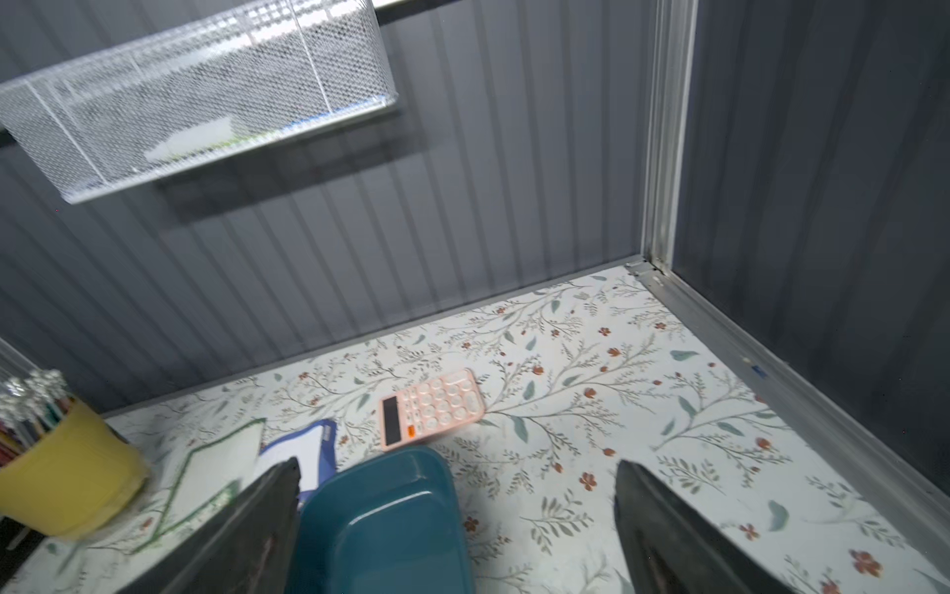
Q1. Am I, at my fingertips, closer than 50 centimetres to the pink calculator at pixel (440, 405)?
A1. Yes.

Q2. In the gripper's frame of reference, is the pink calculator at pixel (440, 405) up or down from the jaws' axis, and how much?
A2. Down: 25.0 centimetres.

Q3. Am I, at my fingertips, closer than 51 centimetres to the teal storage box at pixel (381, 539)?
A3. Yes.

